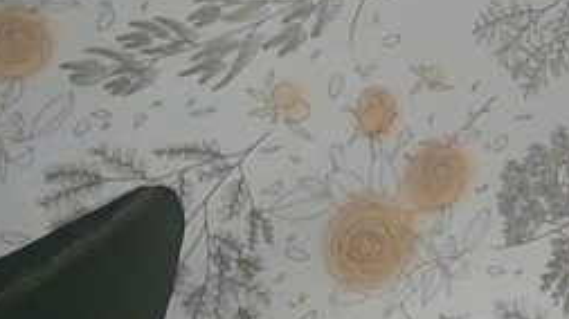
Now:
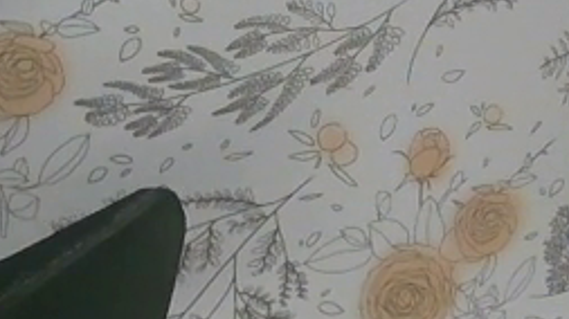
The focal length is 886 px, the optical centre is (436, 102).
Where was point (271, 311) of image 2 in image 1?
[241, 255]
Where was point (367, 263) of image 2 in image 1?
[328, 212]
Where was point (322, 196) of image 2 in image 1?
[281, 149]
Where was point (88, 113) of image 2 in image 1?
[72, 75]
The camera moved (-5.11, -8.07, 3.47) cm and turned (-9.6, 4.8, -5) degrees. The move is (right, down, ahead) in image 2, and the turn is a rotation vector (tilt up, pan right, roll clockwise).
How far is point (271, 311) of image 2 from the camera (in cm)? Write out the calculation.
In image 1: (241, 255)
Lens distortion: small
Without the rotation = (241, 255) rotated by (9.6, -4.8, 5) degrees = (158, 86)
Shift in y = 86 - 311 = -225 px
Pixels from centre = 86 - 102 = -16 px
Depth = (focal length * move down - pixels from centre * move ahead) / shift = (886 * (-8.07) - (-16) * 3.47) / (-225) = (-7150.02 - (-55.52)) / (-225) = -7094.5 / (-225) = 31.5 cm
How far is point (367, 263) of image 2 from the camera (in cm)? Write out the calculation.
In image 1: (328, 212)
Lens distortion: small
Without the rotation = (328, 212) rotated by (9.6, -4.8, 5) degrees = (250, 50)
Shift in y = 50 - 263 = -213 px
Pixels from centre = 50 - 102 = -52 px
Depth = (focal length * move down - pixels from centre * move ahead) / shift = (886 * (-8.07) - (-52) * 3.47) / (-213) = (-7150.02 - (-180.44)) / (-213) = -6969.58 / (-213) = 32.7 cm
